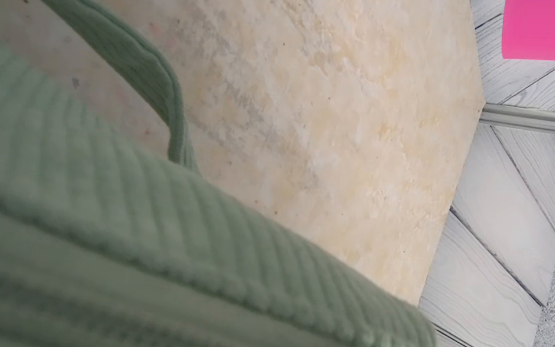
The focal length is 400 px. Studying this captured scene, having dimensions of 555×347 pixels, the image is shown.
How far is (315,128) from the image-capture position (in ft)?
1.157

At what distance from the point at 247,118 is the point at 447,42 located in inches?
15.13

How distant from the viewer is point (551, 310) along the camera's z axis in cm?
59.1

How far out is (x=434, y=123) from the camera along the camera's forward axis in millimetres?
566

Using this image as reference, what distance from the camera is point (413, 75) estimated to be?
1.576 feet

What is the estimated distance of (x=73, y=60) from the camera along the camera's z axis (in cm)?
20.6

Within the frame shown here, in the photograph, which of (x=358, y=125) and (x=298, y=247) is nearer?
(x=298, y=247)

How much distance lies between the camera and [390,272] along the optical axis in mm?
544

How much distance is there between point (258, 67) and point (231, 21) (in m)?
0.034

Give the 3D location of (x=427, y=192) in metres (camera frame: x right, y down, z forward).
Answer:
(0.238, 0.028, 0.603)

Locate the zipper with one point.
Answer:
[154, 342]

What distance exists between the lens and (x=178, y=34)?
0.794 ft

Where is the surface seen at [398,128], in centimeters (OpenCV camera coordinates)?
(14.8, -5.0, 47.7)

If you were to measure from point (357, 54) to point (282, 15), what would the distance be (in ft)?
0.359

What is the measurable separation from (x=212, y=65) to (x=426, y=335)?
8.68 inches

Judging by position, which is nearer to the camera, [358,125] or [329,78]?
[329,78]

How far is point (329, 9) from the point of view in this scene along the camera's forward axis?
1.106 ft

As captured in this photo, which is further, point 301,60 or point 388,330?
point 301,60
